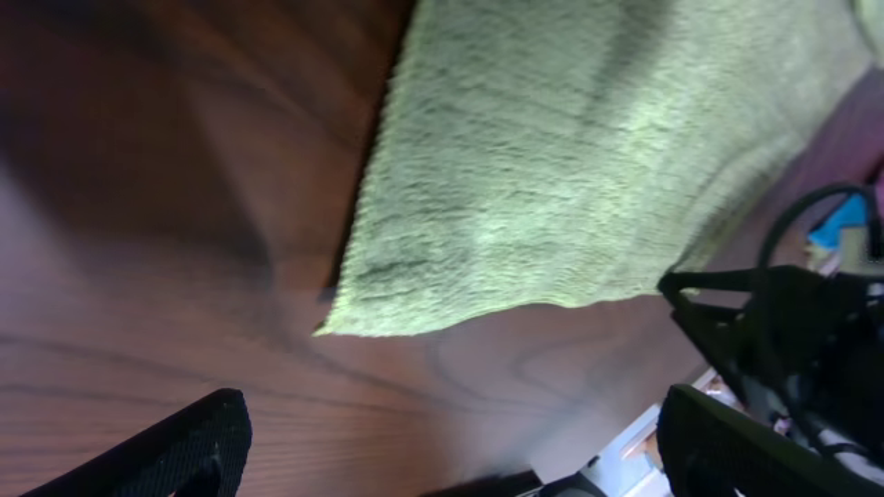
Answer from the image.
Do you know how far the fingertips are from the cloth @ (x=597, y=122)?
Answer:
10.5 centimeters.
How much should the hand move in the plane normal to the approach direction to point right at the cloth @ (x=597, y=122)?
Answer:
5.1 centimeters to the right and 4.5 centimeters up.
